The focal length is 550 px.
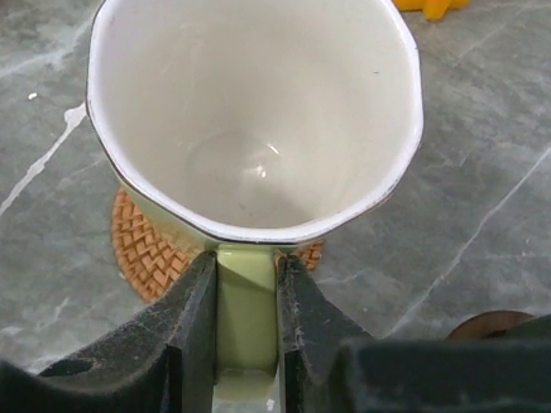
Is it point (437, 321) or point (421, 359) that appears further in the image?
point (437, 321)

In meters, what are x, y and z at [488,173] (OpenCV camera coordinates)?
(0.121, -0.019, 0.310)

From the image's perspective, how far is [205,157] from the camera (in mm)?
183

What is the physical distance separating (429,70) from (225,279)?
9.85 inches

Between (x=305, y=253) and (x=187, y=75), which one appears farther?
(x=305, y=253)

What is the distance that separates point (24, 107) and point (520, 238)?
276 millimetres

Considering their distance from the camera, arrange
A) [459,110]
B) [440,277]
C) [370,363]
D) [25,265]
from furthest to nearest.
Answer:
1. [459,110]
2. [440,277]
3. [25,265]
4. [370,363]

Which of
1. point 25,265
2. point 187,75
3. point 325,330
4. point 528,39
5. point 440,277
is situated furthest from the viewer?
point 528,39

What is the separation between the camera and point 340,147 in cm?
16.4

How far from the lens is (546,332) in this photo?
8.34 inches

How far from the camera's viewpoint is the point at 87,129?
0.289 meters

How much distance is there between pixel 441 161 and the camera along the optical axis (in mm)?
309

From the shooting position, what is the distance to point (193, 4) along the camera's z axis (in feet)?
0.481

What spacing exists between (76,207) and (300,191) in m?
0.143

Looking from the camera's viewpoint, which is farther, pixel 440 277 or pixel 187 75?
pixel 440 277

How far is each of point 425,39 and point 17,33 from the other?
0.238 m

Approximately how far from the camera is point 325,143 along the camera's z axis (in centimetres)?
17.1

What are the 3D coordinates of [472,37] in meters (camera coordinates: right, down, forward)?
(0.123, -0.106, 0.340)

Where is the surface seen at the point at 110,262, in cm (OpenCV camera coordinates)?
(-8.1, 2.7, 26.8)

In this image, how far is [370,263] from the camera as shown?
0.285m

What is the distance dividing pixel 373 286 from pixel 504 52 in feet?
0.575

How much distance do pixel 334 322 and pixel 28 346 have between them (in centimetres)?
20.5

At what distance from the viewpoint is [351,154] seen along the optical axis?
0.158 m
